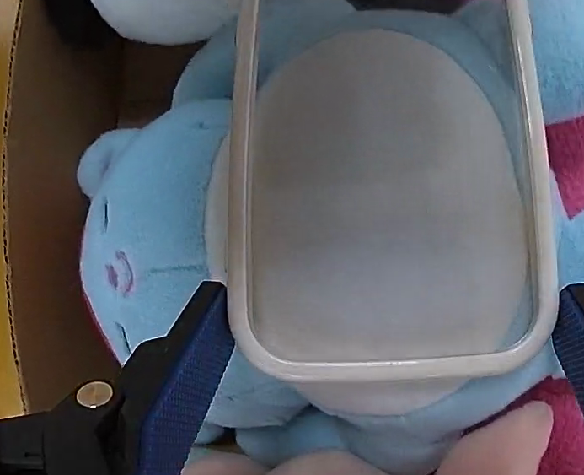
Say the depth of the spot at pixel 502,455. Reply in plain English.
The estimated depth of the spot at pixel 502,455 from the camera is 123mm.
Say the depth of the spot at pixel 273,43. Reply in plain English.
The estimated depth of the spot at pixel 273,43 from the camera is 140mm.
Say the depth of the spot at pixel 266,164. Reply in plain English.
The estimated depth of the spot at pixel 266,164 from the camera is 137mm.
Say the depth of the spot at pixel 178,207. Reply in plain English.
The estimated depth of the spot at pixel 178,207 from the camera is 146mm.
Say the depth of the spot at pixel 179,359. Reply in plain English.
The estimated depth of the spot at pixel 179,359 from the camera is 103mm.
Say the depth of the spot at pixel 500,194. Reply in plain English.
The estimated depth of the spot at pixel 500,194 from the camera is 124mm.
